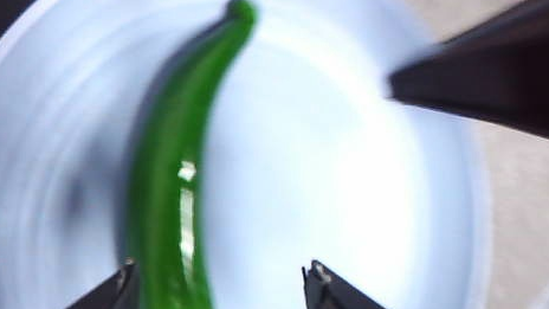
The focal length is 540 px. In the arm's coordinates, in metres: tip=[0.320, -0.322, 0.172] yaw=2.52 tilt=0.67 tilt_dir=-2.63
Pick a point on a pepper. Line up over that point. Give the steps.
Pepper: pixel (180, 277)
Spot straight below the gripper: (172, 286)
Offset right in the image ≈ 0.003 m
Offset up in the image ≈ 0.003 m
Image right, in the arm's axes = (cos(yaw), sin(yaw)) = (cos(2.52), sin(2.52)) = (-0.813, 0.582)
Image up, in the arm's axes = (-sin(yaw), cos(yaw)) = (-0.582, -0.813)
Move = offset right · image right + offset up · image up = 0.003 · (-0.813, 0.582) + 0.003 · (-0.582, -0.813) = (-0.004, -0.001) m
Target = tip + move = (0.320, -0.322) + (-0.004, -0.001) = (0.316, -0.323) m
Distance to move = √((-0.004)² + (-0.001)²) = 0.004 m
Lined up before moving (within 0.02 m)? 0.004 < 0.02, so yes
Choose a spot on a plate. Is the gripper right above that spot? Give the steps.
Plate: pixel (13, 181)
Spot straight below the gripper: (172, 286)
Offset right in the image ≈ -0.054 m
Offset up in the image ≈ 0.035 m
Image right, in the arm's axes = (cos(yaw), sin(yaw)) = (cos(2.52), sin(2.52)) = (-0.813, 0.582)
Image up, in the arm's axes = (-sin(yaw), cos(yaw)) = (-0.582, -0.813)
Move = offset right · image right + offset up · image up = -0.054 · (-0.813, 0.582) + 0.035 · (-0.582, -0.813) = (0.024, -0.060) m
Target = tip + move = (0.320, -0.322) + (0.024, -0.060) = (0.344, -0.382) m
Distance to move = √(0.024² + (-0.060)²) = 0.065 m
Lined up (within 0.02 m)? 0.065 ≥ 0.02, so no
